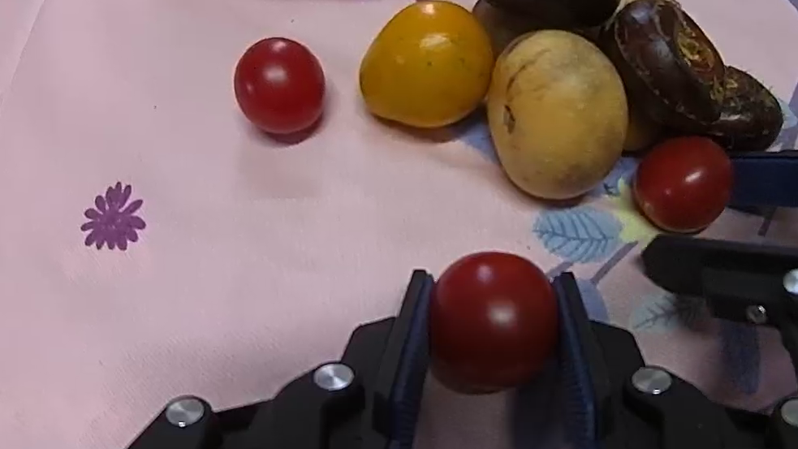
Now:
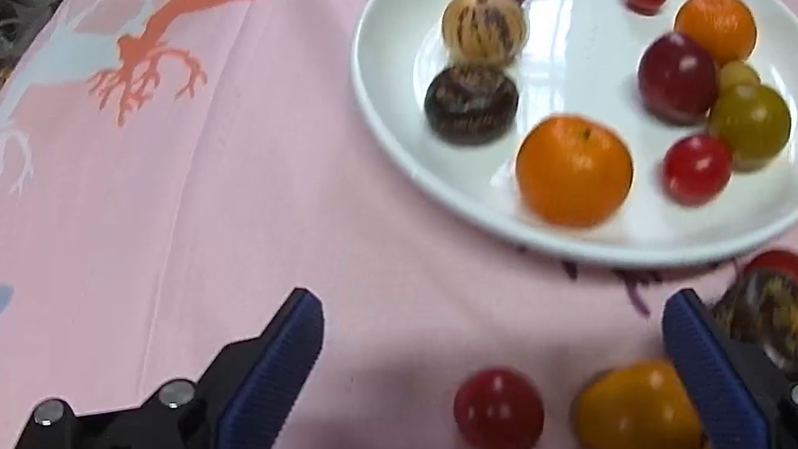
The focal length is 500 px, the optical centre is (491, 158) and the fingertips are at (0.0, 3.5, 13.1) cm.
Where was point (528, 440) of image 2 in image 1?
[310, 111]
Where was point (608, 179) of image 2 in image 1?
out of view
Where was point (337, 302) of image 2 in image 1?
[154, 53]
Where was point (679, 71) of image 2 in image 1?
out of view
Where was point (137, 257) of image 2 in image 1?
out of view
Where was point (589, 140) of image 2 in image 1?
out of view
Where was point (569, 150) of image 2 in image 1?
out of view
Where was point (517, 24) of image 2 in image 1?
out of view
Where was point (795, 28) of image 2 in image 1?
out of view
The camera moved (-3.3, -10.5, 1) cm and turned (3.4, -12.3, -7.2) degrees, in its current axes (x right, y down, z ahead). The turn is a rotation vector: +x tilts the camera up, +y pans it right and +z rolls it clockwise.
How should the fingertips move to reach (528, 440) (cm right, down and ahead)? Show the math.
Same point in image 1: (310, 111)
Lens distortion: too large to triangulate
Depth ~ 14.1 cm
Right of the camera ~ 1.2 cm
Down from the camera ~ 9.0 cm
Offset = (right, down, depth) - fingertips = (1.2, 9.0, 14.1) - (0.0, 3.5, 13.1) = (1.2, 5.5, 1.0) cm
Is that point where the fingertips would close? no
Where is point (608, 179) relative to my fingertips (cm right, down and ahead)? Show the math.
Same point in image 1: out of view, so can't triangulate
Depth ~ 18.0 cm
Right of the camera = (x - centre x) * depth / focal length = (608 - 491) * 18.0 / 500 = 4.2 cm
Down from the camera = (y - centre y) * depth / focal length = (179 - 158) * 18.0 / 500 = 0.8 cm
Offset = (right, down, depth) - fingertips = (4.2, 0.8, 18.0) - (0.0, 3.5, 13.1) = (4.2, -2.7, 4.9) cm
Is that point where the fingertips would close? no
